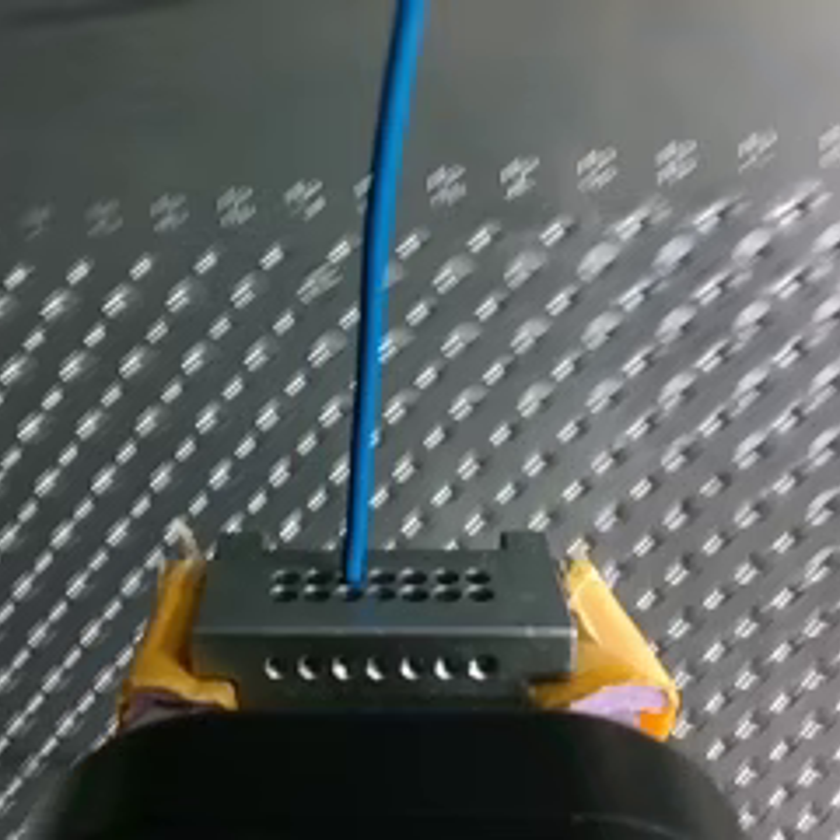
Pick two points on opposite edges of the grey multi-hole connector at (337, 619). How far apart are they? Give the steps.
Actual size: about 4.0 cm
Edge pixels: (197, 619), (568, 619)
Size in the image = 568 - 197 = 371 px
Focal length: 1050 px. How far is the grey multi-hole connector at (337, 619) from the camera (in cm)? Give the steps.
Depth = focal length * actual size / size in the image = 1050 * 4.0 / 371 = 11.3 cm
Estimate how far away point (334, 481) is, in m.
0.331
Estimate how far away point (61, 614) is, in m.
0.371
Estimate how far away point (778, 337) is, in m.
0.290
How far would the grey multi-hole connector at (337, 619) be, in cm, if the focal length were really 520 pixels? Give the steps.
Depth = focal length * actual size / size in the image = 520 * 4.0 / 371 = 5.6 cm
